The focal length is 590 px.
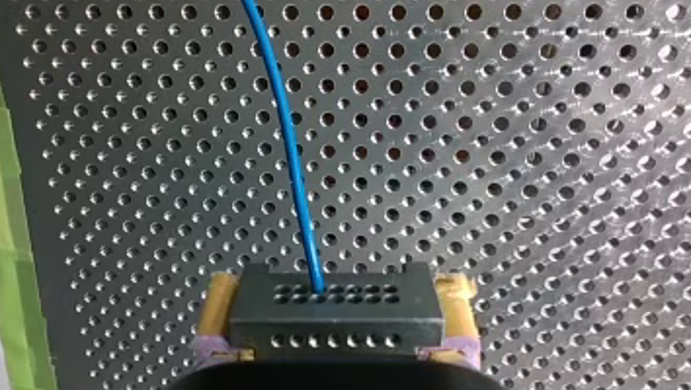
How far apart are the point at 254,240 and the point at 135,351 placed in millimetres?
143

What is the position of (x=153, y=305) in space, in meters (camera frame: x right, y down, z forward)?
(-0.140, 0.080, 0.423)

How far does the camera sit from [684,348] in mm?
373

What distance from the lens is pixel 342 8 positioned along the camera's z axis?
0.328 m

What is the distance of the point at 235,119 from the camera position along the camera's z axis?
14.33 inches

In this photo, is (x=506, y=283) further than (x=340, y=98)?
Yes

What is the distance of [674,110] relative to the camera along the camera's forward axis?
0.325m

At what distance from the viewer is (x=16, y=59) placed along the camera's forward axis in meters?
0.367

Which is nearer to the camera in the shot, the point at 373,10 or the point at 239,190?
the point at 373,10

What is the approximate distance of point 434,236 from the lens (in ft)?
1.213

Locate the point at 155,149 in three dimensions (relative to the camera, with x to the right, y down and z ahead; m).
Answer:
(-0.122, -0.029, 0.376)

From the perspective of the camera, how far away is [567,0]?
310 millimetres

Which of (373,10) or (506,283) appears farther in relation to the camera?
(506,283)

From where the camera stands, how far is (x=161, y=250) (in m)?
0.404

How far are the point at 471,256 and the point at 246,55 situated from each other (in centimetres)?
18.4

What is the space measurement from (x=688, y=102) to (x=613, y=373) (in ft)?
0.586

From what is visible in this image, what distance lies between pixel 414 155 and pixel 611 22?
0.404ft
